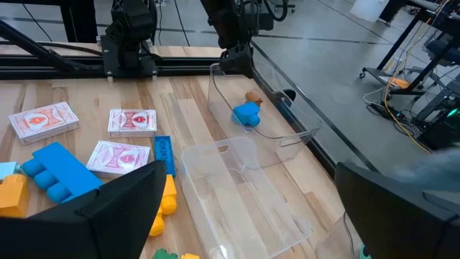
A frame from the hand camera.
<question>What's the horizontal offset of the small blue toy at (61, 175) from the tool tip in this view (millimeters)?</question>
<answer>264 millimeters left to line up with the small blue toy at (61, 175).</answer>
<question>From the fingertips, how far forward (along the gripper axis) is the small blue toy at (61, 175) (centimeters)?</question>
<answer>20.7 centimeters more.</answer>
